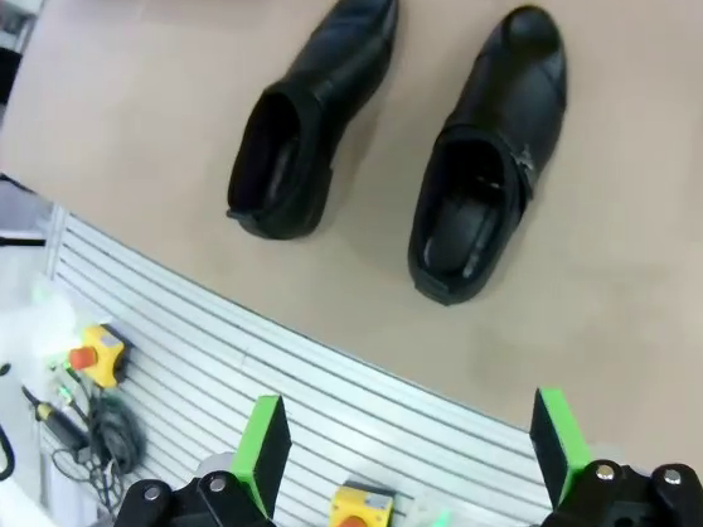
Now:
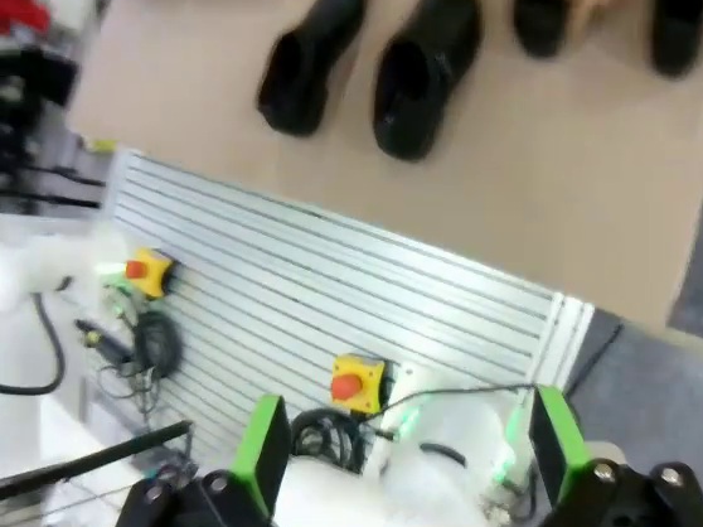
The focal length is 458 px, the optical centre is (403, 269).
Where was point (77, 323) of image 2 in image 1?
[25, 391]
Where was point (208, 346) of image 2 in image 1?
[173, 446]
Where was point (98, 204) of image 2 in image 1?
[40, 243]
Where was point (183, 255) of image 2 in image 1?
[138, 337]
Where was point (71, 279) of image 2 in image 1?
[11, 366]
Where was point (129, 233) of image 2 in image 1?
[74, 298]
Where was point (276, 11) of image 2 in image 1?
[255, 35]
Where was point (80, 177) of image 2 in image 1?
hidden
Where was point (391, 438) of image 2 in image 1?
out of view
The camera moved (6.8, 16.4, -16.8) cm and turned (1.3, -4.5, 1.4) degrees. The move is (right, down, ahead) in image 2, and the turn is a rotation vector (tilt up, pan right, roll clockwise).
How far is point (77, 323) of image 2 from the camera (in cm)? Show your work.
Same point in image 1: (25, 391)
Lens distortion: too large to triangulate
Depth: about 93.1 cm
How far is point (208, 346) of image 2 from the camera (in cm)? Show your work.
Same point in image 1: (173, 446)
Lens distortion: too large to triangulate
Depth: about 83.4 cm
